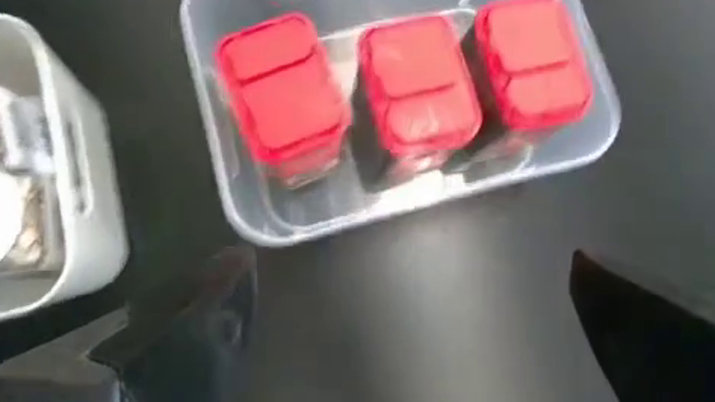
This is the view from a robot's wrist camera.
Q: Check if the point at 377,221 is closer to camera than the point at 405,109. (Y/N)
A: N
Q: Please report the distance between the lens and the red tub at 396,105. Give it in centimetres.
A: 22.2 cm
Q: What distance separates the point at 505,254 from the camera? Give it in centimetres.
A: 29.8 cm
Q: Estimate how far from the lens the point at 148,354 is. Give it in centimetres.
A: 6.6 cm
